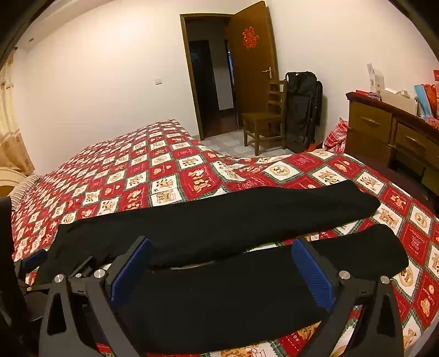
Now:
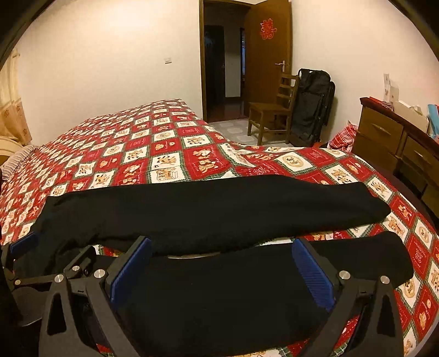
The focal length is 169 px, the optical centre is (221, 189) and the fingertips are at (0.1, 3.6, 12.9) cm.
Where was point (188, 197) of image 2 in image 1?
[185, 215]
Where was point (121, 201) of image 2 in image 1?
[126, 224]
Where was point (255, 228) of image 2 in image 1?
[245, 236]
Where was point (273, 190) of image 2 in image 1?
[260, 201]
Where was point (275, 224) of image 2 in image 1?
[265, 231]
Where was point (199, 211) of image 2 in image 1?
[195, 227]
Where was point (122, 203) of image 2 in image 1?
[128, 225]
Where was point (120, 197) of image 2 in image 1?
[125, 220]
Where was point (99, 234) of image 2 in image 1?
[110, 255]
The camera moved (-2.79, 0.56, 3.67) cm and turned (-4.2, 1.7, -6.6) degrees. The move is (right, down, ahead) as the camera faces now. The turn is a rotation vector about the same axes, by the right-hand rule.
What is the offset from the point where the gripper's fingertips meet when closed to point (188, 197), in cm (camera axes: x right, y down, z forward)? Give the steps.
Match in image 1: (185, 215)
Lens distortion: too large to triangulate
Estimated depth ~ 29.0 cm
Right of the camera = (x - centre x) * depth / focal length = (188 - 221) * 29.0 / 169 = -5.7 cm
Down from the camera = (y - centre y) * depth / focal length = (197 - 189) * 29.0 / 169 = 1.4 cm
Offset = (right, down, depth) - fingertips = (-5.7, 1.4, 29.0) - (0.1, 3.6, 12.9) = (-5.8, -2.2, 16.1) cm
Between the fingers? no
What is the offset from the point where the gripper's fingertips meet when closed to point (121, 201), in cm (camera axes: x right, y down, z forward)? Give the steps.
Match in image 1: (126, 224)
Lens distortion: too large to triangulate
Estimated depth ~ 28.7 cm
Right of the camera ~ -19.4 cm
Down from the camera ~ 2.4 cm
Offset = (right, down, depth) - fingertips = (-19.4, 2.4, 28.7) - (0.1, 3.6, 12.9) = (-19.5, -1.2, 15.8) cm
Between the fingers? no
